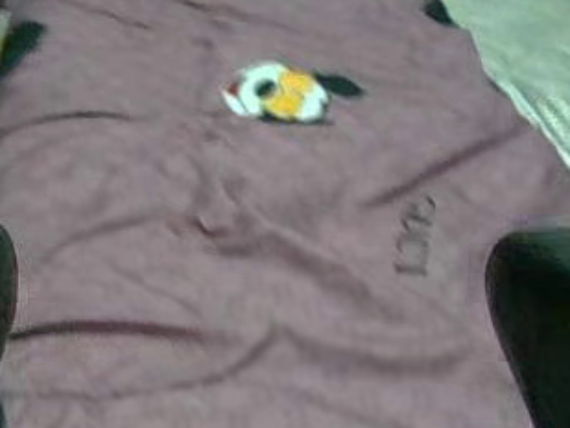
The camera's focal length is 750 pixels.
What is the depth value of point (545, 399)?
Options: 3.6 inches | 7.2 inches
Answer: 3.6 inches
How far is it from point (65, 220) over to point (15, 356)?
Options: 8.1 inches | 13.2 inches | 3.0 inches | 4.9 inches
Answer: 4.9 inches
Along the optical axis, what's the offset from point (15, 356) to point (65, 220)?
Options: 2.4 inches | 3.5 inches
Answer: 3.5 inches
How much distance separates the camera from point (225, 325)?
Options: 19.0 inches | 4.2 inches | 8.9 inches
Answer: 19.0 inches
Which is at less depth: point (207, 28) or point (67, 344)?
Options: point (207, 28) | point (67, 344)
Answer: point (67, 344)
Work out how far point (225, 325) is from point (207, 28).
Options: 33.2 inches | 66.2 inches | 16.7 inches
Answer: 16.7 inches
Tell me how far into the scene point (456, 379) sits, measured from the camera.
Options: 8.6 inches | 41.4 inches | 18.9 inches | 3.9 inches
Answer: 18.9 inches
